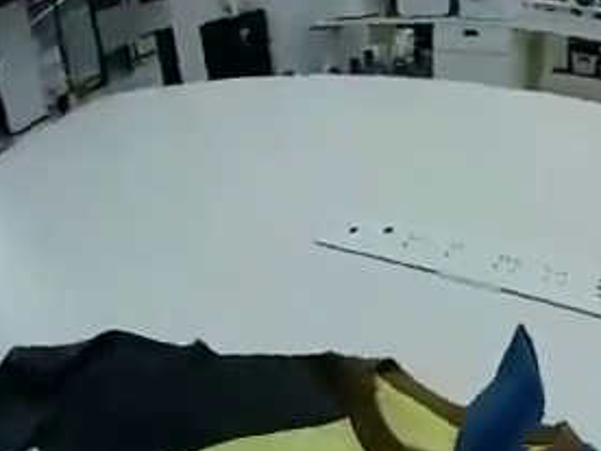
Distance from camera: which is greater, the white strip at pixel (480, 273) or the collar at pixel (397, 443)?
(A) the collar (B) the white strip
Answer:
(B) the white strip
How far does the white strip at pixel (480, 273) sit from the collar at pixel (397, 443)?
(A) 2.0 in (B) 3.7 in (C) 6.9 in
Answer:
(C) 6.9 in
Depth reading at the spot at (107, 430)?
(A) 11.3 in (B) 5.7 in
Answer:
(A) 11.3 in
